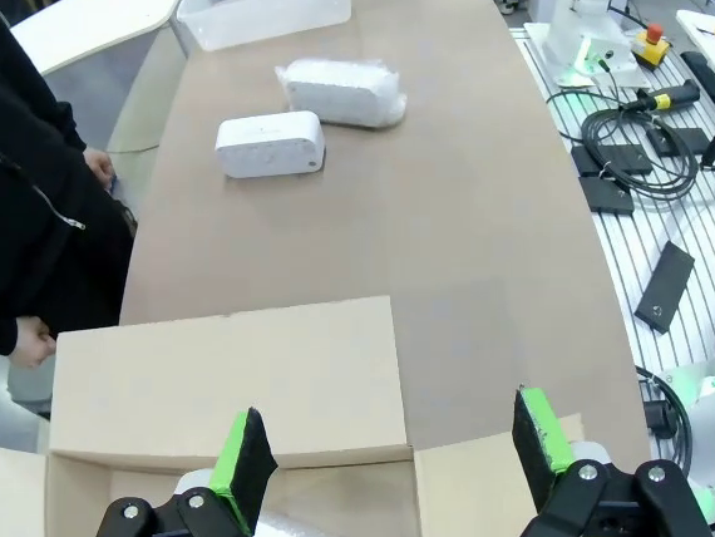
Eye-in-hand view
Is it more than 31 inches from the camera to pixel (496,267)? no
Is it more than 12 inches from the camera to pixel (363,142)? yes
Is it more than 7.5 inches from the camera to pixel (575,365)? yes
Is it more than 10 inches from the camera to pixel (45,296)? yes
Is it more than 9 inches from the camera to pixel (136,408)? yes
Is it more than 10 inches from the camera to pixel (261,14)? yes
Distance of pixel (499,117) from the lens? roughly 23.5 inches
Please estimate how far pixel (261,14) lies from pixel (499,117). roughly 17.6 inches
